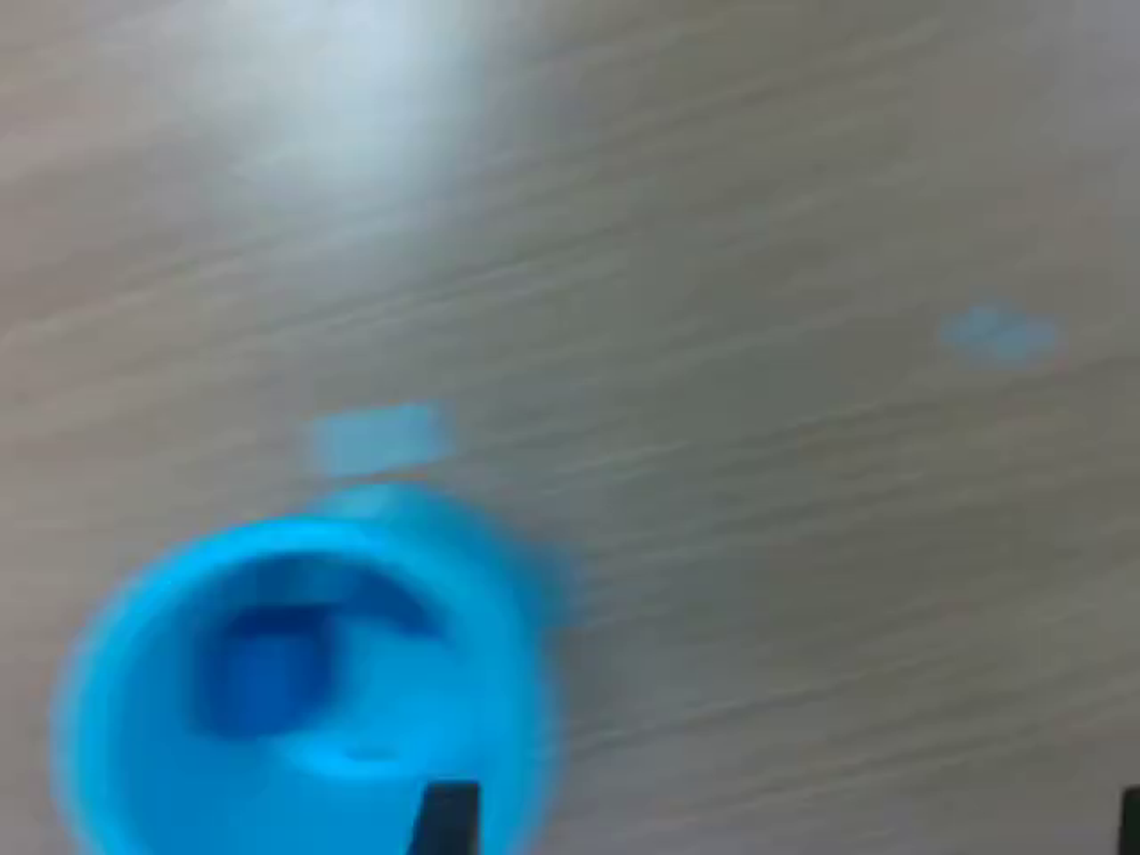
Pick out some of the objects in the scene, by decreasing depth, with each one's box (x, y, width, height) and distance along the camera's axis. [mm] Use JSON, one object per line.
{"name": "blue plastic cup", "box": [53, 484, 501, 371], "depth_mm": 292}
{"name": "light blue tape piece", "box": [308, 403, 144, 74], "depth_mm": 289}

